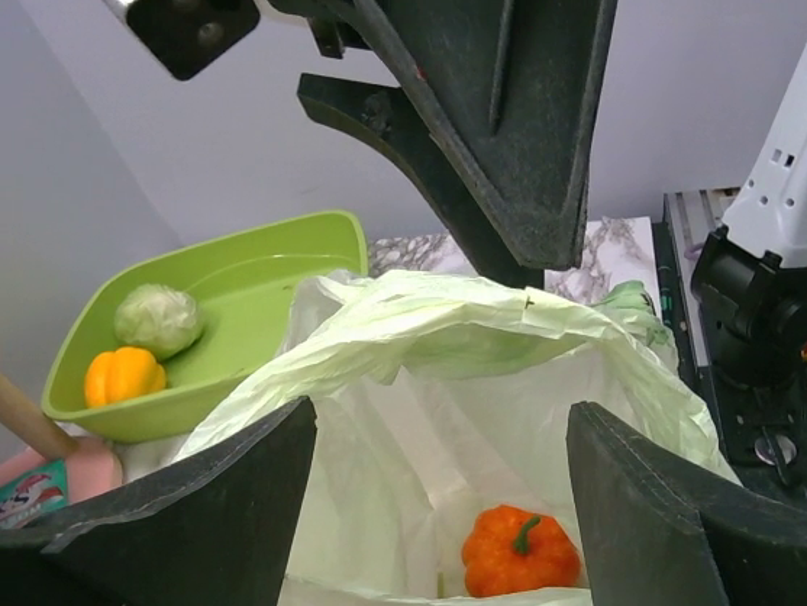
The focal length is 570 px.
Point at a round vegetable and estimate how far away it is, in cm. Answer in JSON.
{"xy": [516, 550], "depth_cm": 38.7}
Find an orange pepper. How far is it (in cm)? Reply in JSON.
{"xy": [123, 374], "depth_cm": 60.3}
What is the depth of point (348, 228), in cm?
72.2
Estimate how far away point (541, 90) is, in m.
0.135
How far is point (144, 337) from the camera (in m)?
0.655
